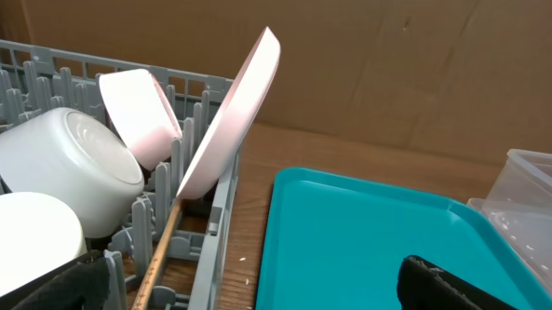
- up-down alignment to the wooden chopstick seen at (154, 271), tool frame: 105 mm down
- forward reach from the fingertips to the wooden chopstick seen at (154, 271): 99 mm
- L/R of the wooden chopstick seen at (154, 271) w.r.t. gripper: Left
